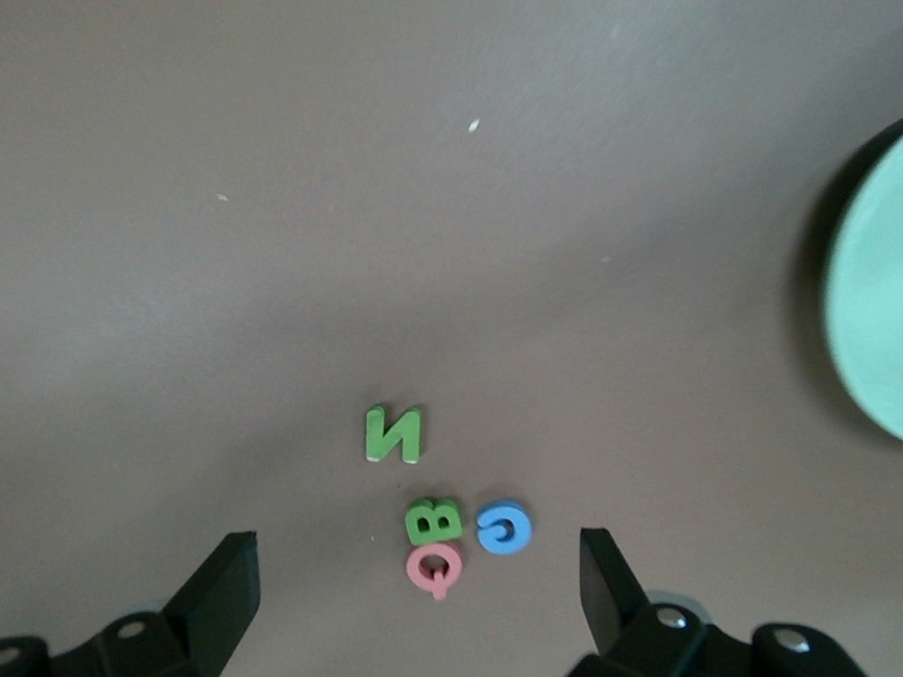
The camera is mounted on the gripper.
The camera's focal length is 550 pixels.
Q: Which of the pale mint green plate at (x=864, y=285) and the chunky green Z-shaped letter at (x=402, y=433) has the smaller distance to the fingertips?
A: the chunky green Z-shaped letter
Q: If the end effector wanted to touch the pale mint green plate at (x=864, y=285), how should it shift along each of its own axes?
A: right by 0.234 m, up by 0.074 m, forward by 0.137 m
